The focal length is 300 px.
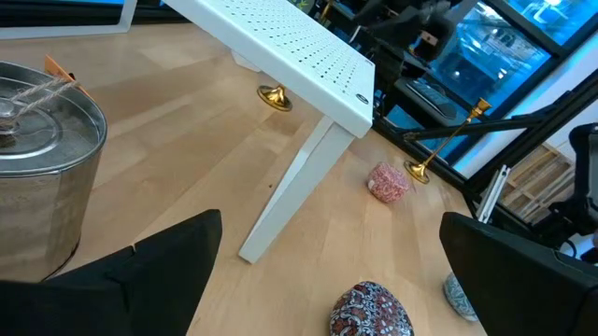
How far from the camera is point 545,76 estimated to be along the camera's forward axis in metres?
3.331

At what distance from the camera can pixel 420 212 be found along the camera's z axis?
53.1cm

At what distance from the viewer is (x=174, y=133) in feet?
1.055

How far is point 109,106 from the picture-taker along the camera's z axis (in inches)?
11.64

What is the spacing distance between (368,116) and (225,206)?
169 mm

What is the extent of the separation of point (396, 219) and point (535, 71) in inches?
155.69

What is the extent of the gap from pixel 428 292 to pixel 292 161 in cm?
23.8

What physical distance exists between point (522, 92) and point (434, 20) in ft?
12.590

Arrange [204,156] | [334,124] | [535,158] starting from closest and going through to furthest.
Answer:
[334,124], [204,156], [535,158]

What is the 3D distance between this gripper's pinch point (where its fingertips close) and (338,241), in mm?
244

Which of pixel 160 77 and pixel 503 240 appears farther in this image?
pixel 160 77

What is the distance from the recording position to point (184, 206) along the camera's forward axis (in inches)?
10.18

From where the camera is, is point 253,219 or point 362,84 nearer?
point 362,84

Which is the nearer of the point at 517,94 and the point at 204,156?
the point at 204,156

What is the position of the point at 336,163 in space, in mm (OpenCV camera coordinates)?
(57, -12, 488)

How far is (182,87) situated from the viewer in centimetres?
39.6

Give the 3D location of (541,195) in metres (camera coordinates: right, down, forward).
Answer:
(2.827, 0.288, 3.527)

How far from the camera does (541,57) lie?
3.275 meters

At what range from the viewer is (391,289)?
0.332 meters

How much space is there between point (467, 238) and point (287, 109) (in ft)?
1.528

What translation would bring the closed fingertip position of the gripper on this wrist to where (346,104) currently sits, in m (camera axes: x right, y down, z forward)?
(0.015, -0.057, 0.061)

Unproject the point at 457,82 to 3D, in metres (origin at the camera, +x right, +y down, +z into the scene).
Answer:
(1.860, -1.059, 3.589)

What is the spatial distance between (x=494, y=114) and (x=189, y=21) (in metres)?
3.936

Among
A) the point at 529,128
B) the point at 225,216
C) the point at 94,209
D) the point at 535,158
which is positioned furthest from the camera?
the point at 535,158

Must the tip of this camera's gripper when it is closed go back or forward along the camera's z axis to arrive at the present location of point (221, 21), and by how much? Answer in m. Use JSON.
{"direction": "forward", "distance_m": 0.055}

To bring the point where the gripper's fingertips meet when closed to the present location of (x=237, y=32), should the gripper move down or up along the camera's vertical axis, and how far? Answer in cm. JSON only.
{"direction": "up", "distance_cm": 9.6}

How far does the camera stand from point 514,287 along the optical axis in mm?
74
